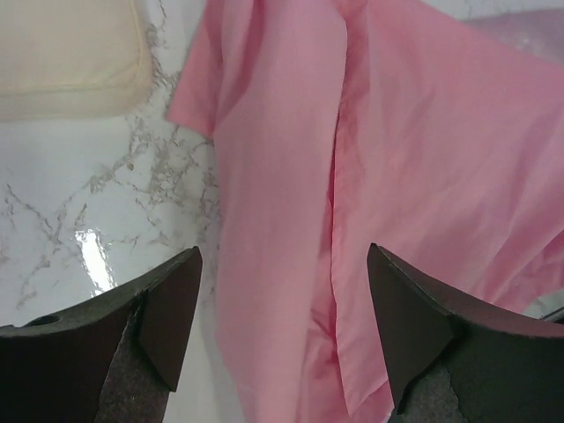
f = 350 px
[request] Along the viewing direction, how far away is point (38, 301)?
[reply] 26.3 cm
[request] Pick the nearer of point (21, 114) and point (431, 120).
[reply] point (21, 114)
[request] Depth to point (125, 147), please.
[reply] 28.3 cm
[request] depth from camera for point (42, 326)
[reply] 6.9 cm
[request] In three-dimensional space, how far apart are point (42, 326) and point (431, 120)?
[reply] 39.2 cm
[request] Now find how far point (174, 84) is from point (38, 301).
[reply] 20.6 cm
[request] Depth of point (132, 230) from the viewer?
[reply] 28.6 cm
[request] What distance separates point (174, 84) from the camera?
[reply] 29.5 cm
